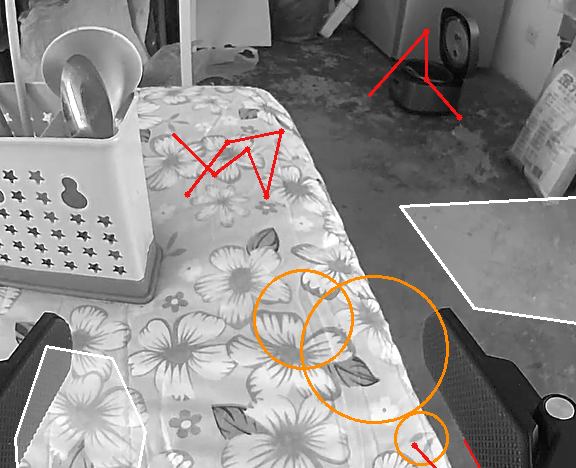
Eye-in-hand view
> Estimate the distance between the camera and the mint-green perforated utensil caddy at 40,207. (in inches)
9.3
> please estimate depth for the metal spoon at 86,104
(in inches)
8.0
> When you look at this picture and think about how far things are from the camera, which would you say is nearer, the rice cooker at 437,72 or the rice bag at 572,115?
rice bag
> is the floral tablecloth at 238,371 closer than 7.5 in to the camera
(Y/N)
N
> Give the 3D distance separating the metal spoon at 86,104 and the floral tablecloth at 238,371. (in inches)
7.2
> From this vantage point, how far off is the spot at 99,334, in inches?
10.8
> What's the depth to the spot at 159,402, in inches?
9.7
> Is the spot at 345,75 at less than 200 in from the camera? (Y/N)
Y
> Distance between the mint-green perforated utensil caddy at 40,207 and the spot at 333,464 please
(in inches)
9.2
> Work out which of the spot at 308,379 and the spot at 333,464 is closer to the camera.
spot at 333,464
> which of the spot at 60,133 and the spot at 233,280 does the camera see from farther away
spot at 233,280
